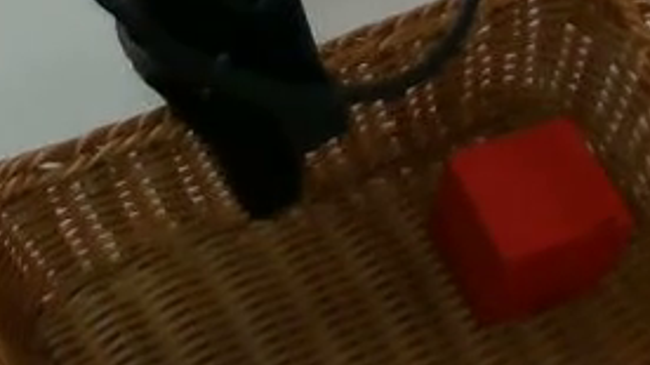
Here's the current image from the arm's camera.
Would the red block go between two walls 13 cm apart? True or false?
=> true
